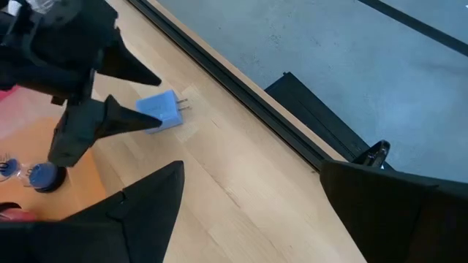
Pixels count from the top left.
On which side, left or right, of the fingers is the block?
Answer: Left.
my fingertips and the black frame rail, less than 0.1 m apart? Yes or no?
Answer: No.
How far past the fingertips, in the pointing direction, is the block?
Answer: Around 0.214 m.
